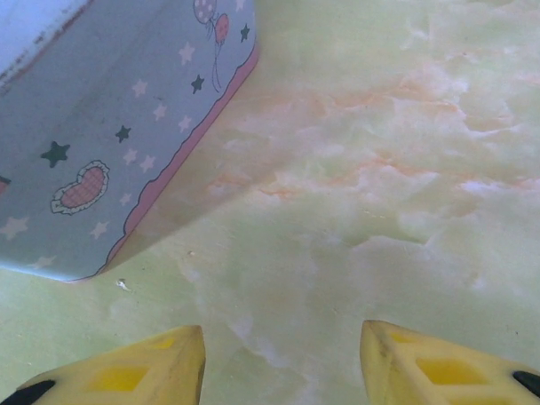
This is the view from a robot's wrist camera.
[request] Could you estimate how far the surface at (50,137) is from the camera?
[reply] 7.5 centimetres
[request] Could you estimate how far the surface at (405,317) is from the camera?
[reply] 11.5 centimetres
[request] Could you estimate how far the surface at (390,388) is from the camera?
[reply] 7.1 centimetres
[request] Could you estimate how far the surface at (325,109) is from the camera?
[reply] 14.3 centimetres
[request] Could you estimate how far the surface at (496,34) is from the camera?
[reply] 15.2 centimetres
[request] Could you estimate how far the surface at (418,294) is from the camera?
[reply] 11.7 centimetres
